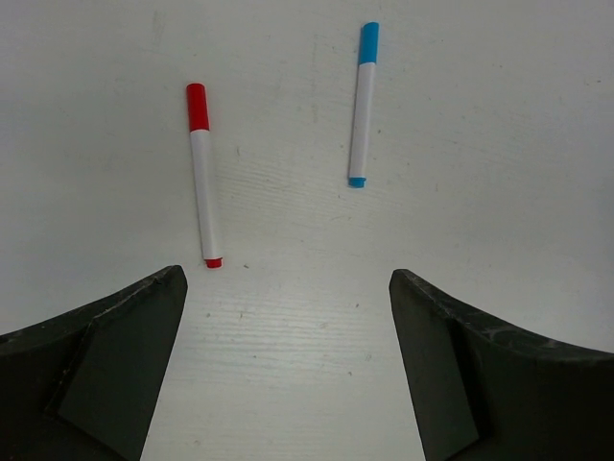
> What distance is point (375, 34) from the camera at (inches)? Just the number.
11.0
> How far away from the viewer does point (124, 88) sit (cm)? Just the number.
24.0
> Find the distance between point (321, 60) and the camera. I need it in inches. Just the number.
10.9
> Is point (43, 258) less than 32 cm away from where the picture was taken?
Yes.
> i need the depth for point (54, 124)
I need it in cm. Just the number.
23.0
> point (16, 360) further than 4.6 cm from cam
Yes.
